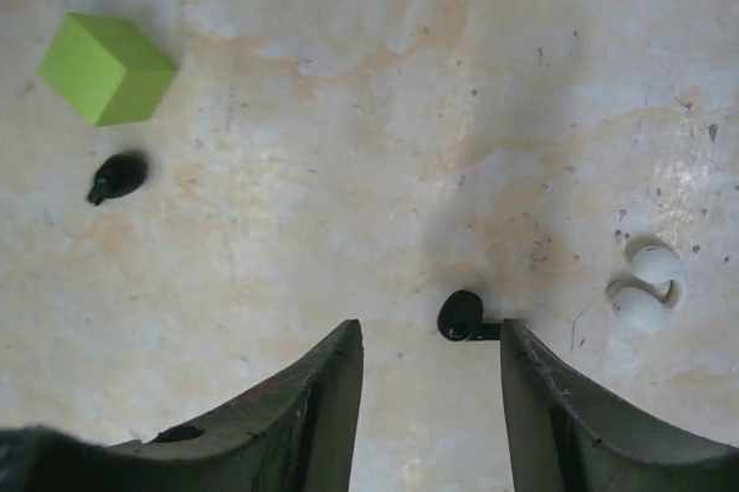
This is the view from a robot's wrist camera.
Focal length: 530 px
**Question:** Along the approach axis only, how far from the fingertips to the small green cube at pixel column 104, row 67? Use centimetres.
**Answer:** 7.1cm.

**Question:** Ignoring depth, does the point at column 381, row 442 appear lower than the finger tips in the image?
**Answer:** Yes.

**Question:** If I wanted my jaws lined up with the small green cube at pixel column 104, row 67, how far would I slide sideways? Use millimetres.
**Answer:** Left: 103mm.

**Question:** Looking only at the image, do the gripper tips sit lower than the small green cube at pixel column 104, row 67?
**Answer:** Yes.

